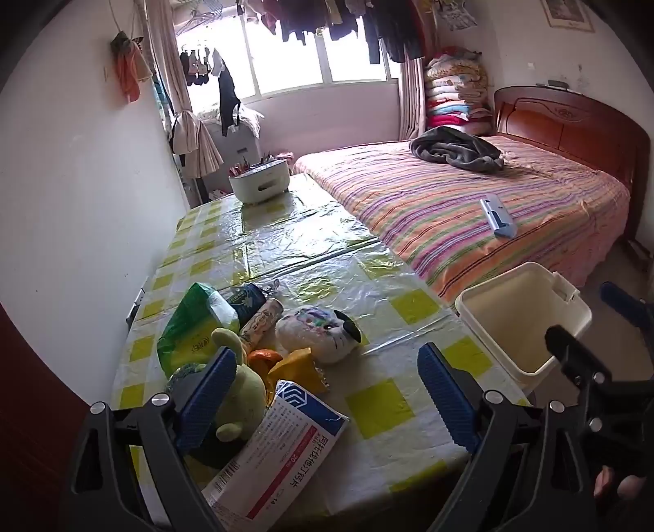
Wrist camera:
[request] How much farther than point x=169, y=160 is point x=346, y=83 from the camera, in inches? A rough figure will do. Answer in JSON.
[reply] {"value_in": 38}
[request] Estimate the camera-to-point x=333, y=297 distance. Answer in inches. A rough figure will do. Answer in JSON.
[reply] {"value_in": 15}
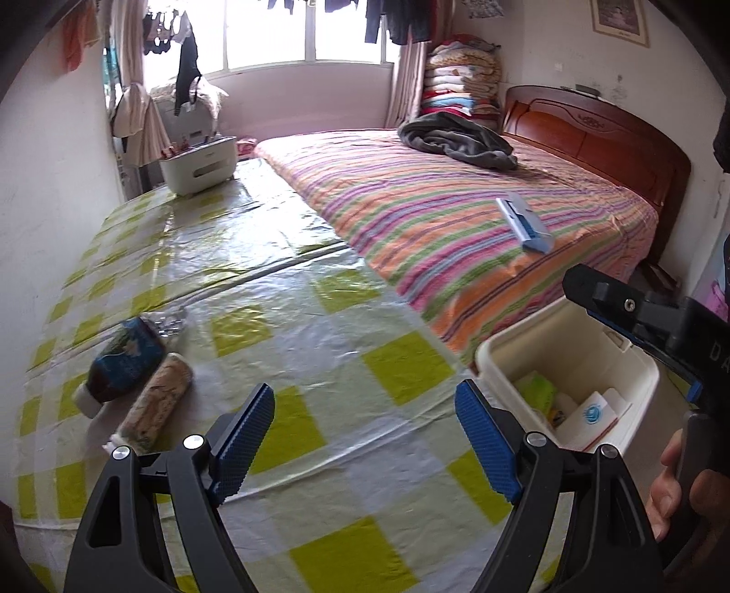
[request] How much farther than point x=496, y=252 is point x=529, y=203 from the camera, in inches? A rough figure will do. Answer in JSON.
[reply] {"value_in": 7}
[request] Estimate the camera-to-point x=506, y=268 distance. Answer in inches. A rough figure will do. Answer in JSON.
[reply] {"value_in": 13}
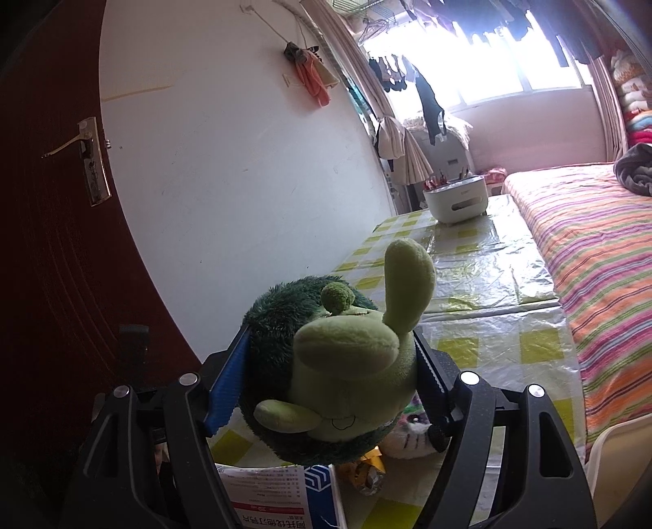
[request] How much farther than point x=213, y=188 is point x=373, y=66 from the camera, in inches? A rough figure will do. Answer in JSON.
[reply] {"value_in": 29}
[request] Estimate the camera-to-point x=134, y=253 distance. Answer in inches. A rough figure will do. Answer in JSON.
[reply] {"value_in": 14}
